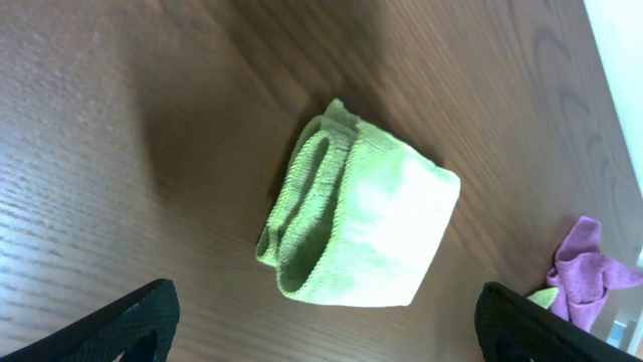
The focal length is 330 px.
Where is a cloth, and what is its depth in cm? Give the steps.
Pixel: (360, 215)
Edges: (322, 303), (392, 135)
Size in pixels = sqrt((392 - 322)**2 + (303 - 135)**2) = 182 px
Real size ~ 10.9 cm
Distance from the camera = focal length * real size / size in pixels = 330 * 10.9 / 182 = 19.8 cm
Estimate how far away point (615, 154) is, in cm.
56.8
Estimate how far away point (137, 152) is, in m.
0.166
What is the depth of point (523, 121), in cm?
37.4
